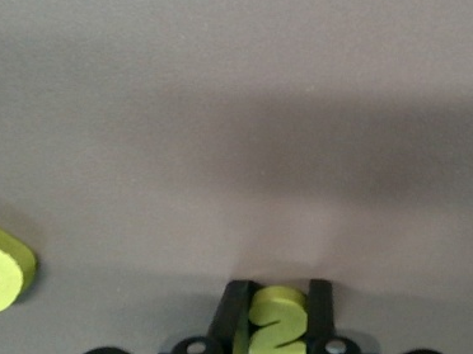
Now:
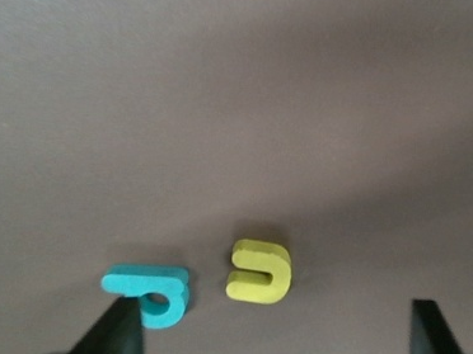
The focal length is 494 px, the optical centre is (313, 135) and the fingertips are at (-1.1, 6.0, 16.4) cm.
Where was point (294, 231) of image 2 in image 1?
[53, 240]
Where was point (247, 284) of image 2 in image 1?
out of view
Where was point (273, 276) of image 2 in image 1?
out of view
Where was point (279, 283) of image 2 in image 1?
[1, 293]
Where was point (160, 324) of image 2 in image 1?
out of view
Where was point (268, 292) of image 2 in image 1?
out of view
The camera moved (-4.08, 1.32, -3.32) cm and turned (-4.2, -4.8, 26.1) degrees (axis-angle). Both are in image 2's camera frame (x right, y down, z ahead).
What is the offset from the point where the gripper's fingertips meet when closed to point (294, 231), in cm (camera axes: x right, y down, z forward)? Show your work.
In image 1: (53, 240)
Lens distortion: small
Without the rotation = (53, 240) rotated by (4.2, 4.8, -26.1) degrees = (167, 290)
Parallax in x = 167 - 294 = -127 px
Pixels from centre = 167 - 313 = -146 px
Depth = (focal length × move right - pixels from centre × move ahead) / parallax = (494 × (-4.08) - (-146) × (-3.32)) / (-127) = (-2015.52 - 484.72) / (-127) = -2500.24 / (-127) = 19.7 cm
Right of the camera = (x - centre x) × depth / focal length = (294 - 313) × 19.7 / 494 = -0.8 cm
Down from the camera = (y - centre y) × depth / focal length = (231 - 135) × 19.7 / 494 = 3.8 cm
Offset = (right, down, depth) - fingertips = (-0.8, 3.8, 19.7) - (-1.1, 6.0, 16.4) = (0.3, -2.2, 3.3) cm
Would closing now pinch that exact spot? no
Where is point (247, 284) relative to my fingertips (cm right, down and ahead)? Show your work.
In image 1: out of view, so can't triangulate
Depth by eye ≈ 19.1 cm
Right of the camera = (x - centre x) × depth / focal length = (247 - 313) × 19.1 / 494 = -2.6 cm
Down from the camera = (y - centre y) × depth / focal length = (284 - 135) × 19.1 / 494 = 5.8 cm
Offset = (right, down, depth) - fingertips = (-2.6, 5.8, 19.1) - (-1.1, 6.0, 16.4) = (-1.5, -0.2, 2.7) cm
Would closing now pinch that exact spot? no
